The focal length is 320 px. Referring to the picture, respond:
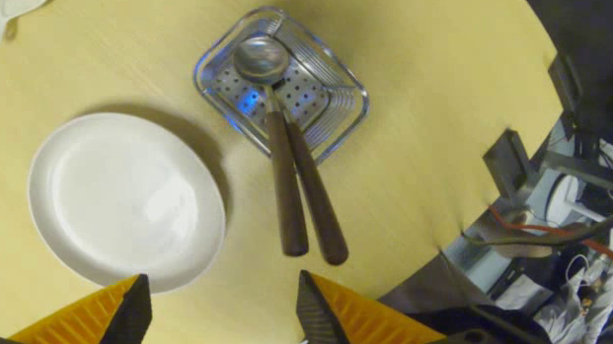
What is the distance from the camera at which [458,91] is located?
0.308m

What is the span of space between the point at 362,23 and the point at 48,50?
1.040 feet

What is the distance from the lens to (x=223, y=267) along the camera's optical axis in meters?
0.319

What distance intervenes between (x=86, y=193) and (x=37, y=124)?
0.102 meters

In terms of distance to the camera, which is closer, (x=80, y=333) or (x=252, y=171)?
(x=80, y=333)

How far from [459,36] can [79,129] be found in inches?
15.63

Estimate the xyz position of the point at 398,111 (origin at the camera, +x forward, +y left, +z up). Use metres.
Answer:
(0.305, -0.092, 0.066)

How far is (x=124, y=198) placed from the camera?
0.896 ft

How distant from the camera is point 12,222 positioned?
0.259 metres

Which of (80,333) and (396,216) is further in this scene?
(396,216)

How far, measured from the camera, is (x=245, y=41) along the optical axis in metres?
0.241

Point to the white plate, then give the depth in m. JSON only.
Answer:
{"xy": [126, 200], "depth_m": 0.274}

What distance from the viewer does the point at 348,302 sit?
0.119 m

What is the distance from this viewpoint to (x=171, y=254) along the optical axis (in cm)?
29.5

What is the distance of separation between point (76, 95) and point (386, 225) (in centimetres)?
34.7

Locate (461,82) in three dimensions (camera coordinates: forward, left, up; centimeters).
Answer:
(30.6, -17.1, 10.5)

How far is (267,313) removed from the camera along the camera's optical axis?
0.341 metres

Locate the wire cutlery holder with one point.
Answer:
(281, 82)
